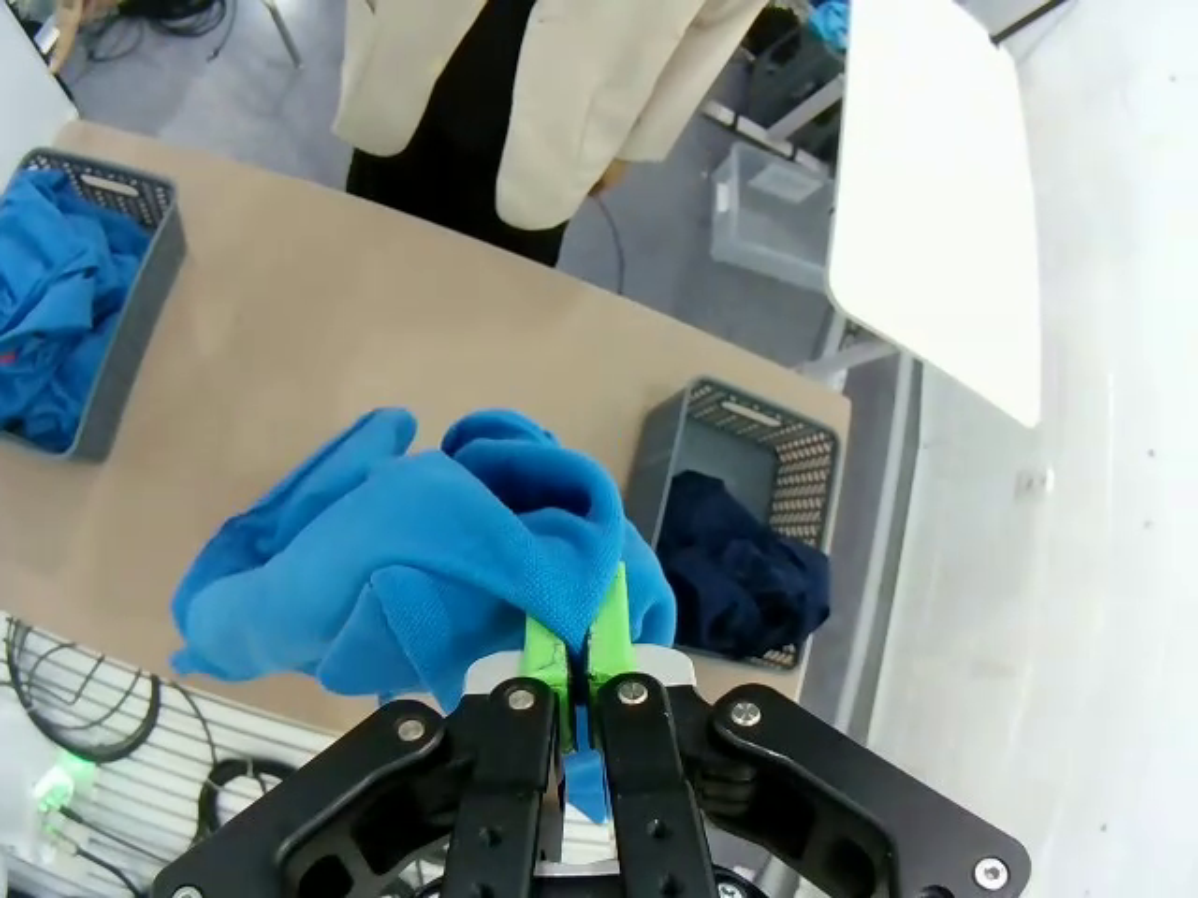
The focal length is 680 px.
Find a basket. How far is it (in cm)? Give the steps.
Position in the image: (775, 459)
Endpoints: (633, 462), (837, 464)
Span in the image = √((837 − 633)² + (464 − 462)²) = 204 px
True span ≈ 25.3 cm
Distance from the camera = focal length × true span / span in the image = 680 × 25.3 / 204 = 84.3 cm
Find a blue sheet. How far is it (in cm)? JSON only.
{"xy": [72, 253], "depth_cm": 47.6}
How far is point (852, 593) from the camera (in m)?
2.035
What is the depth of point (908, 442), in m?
2.152
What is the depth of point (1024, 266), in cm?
123.1
